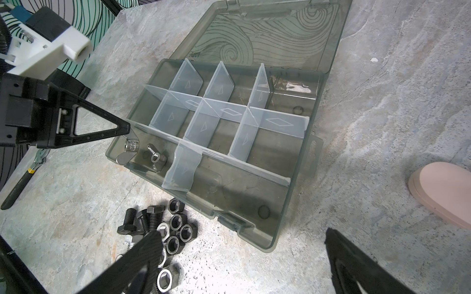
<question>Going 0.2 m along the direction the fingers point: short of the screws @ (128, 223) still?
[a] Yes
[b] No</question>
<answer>b</answer>
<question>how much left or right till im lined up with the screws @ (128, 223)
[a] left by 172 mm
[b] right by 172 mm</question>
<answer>a</answer>
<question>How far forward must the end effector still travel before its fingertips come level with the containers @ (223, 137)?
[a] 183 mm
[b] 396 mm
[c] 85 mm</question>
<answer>a</answer>
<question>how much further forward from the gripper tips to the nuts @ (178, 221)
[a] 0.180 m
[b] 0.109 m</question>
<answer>b</answer>
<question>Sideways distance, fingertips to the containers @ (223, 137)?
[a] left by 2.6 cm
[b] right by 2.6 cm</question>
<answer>a</answer>
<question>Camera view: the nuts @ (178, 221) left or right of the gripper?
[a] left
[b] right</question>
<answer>a</answer>
